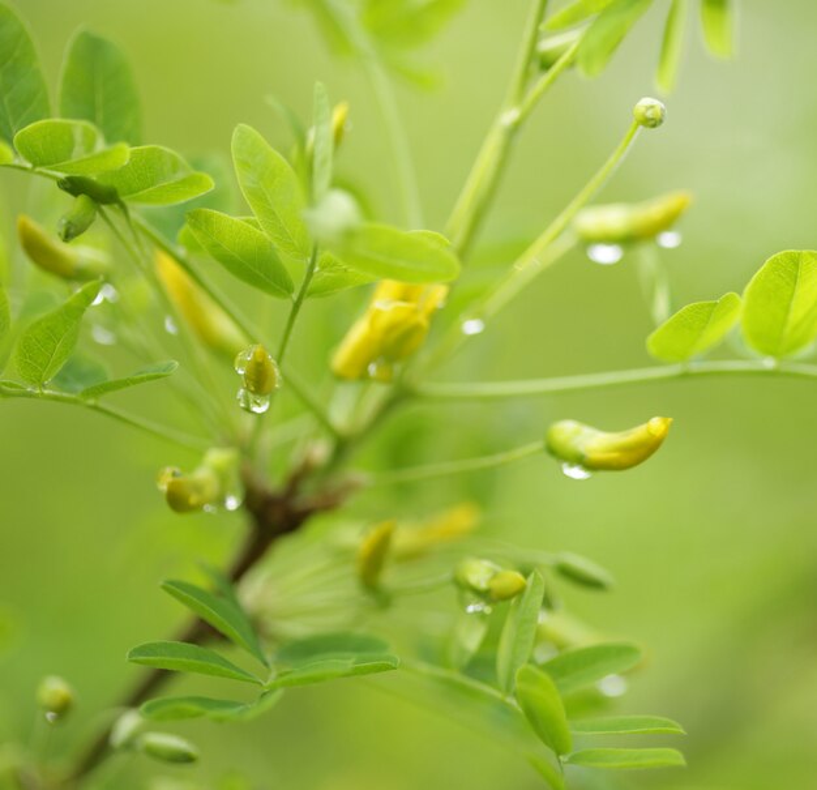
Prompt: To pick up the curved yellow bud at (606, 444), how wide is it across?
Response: 0.005 m

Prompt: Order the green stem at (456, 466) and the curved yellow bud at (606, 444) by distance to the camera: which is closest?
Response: The curved yellow bud

